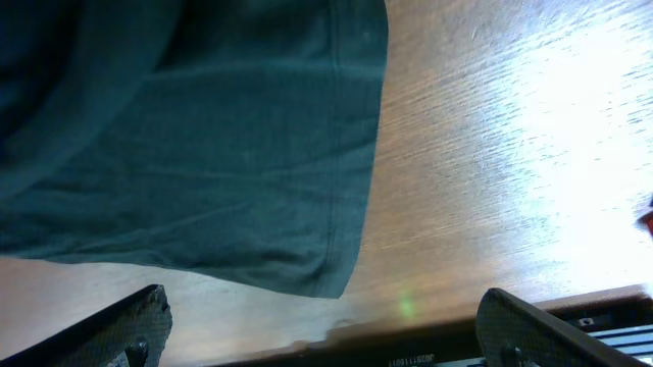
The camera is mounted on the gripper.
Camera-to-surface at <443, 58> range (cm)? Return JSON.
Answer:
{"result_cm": 16.0}
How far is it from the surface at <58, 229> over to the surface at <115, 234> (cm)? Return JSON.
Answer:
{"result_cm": 4.9}
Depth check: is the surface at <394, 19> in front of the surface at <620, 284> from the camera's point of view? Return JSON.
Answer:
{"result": true}
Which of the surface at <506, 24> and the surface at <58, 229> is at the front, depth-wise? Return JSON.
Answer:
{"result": "surface at <506, 24>"}
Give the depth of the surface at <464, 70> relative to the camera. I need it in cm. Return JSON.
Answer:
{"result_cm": 16.3}
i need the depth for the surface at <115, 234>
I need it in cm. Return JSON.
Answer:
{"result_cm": 25.8}
